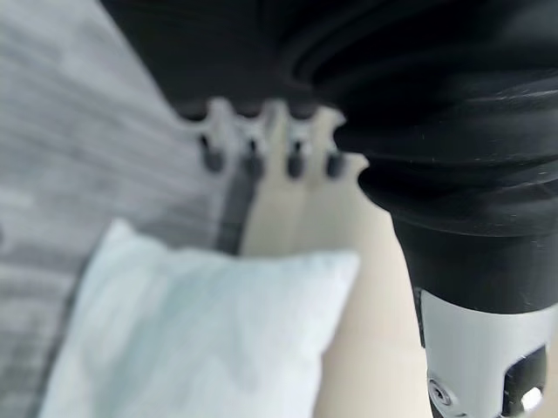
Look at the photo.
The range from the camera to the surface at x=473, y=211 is 6.2 centimetres.
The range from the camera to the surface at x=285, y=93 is 8.5 centimetres.
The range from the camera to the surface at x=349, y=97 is 6.6 centimetres.
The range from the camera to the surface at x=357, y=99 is 6.5 centimetres.
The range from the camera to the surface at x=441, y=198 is 6.5 centimetres.
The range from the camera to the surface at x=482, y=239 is 7.2 centimetres.
